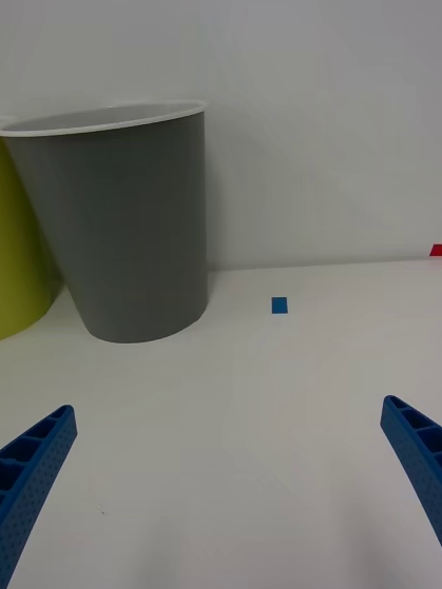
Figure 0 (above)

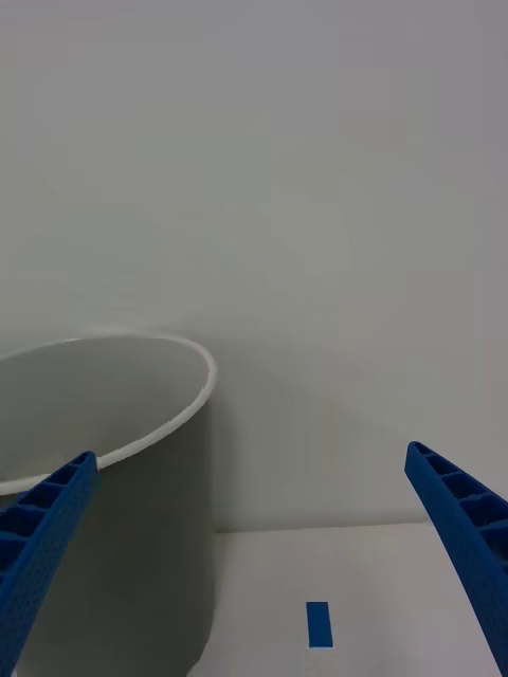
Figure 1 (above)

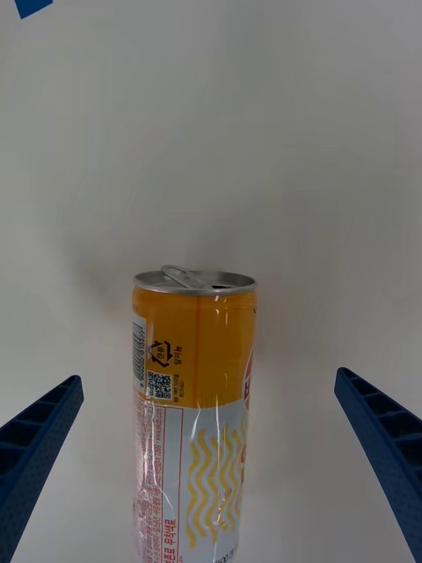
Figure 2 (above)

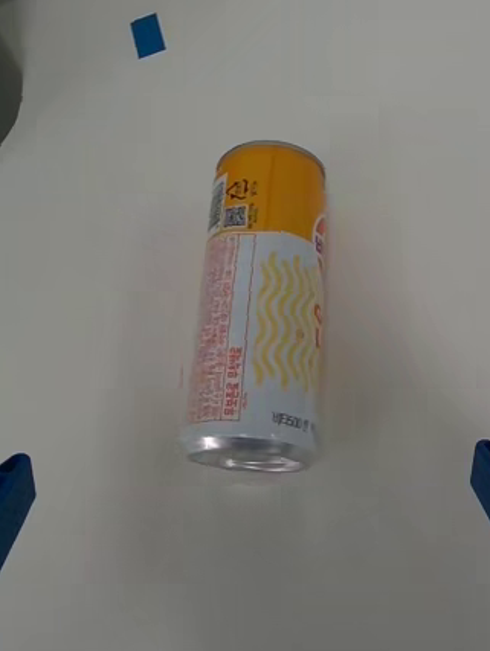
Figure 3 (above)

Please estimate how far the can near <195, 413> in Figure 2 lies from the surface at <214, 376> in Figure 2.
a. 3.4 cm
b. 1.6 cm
b
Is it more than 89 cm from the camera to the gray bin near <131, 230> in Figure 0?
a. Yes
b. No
b
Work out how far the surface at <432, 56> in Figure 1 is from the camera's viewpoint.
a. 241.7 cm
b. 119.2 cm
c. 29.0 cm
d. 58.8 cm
c
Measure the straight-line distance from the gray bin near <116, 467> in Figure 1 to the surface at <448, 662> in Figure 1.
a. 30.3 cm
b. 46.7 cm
a
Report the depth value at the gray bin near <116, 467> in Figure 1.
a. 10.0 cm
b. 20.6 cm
b
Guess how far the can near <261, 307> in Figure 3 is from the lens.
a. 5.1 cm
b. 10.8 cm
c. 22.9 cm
c
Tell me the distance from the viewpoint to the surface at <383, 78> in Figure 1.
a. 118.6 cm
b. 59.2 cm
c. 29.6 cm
c
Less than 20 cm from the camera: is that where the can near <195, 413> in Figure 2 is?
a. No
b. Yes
b
